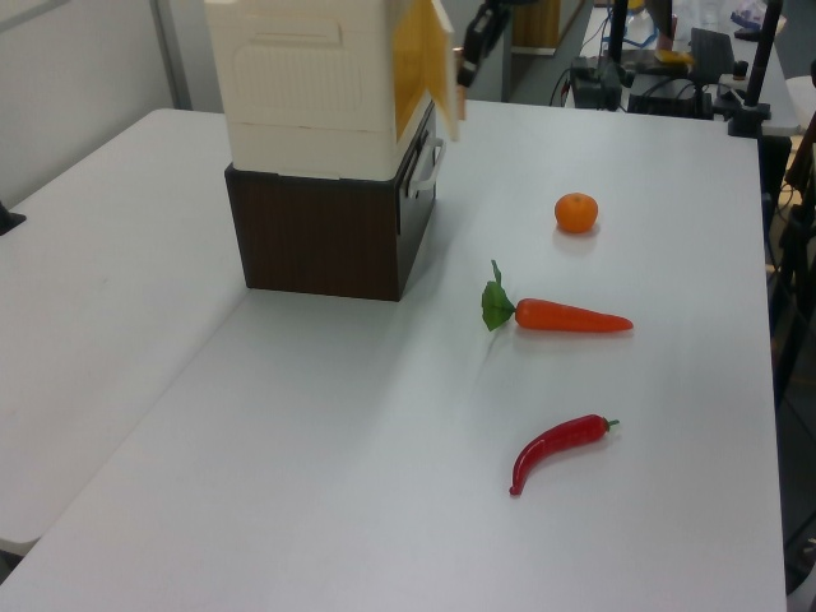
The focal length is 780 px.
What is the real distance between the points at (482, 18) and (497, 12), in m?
0.021
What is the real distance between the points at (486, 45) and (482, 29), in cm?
5.0
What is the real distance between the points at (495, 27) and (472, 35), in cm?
4.4
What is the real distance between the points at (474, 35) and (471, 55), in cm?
4.2
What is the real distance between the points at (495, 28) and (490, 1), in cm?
4.1
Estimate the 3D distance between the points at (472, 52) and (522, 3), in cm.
8.7
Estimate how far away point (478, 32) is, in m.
0.972
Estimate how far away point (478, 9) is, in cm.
100.1
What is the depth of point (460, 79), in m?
1.060
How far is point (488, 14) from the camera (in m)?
0.981
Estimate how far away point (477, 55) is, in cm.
100.7
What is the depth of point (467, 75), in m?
1.053
